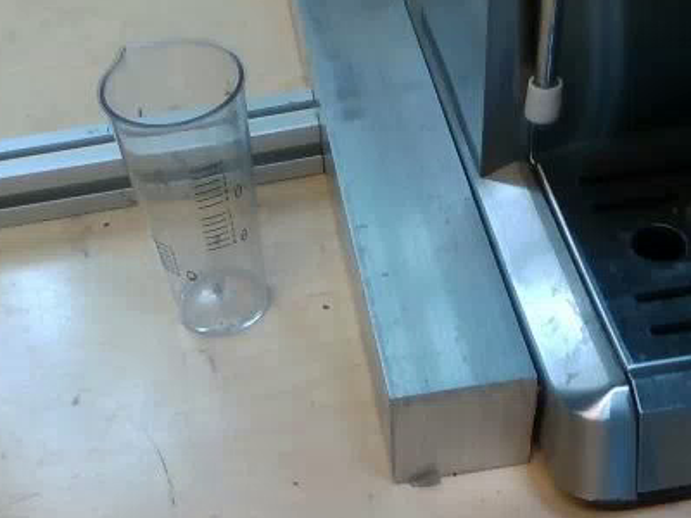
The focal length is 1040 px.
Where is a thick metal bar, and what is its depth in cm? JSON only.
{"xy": [444, 342], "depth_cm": 36.6}
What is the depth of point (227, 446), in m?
0.41
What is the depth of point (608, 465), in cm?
34.9
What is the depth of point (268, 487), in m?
0.40
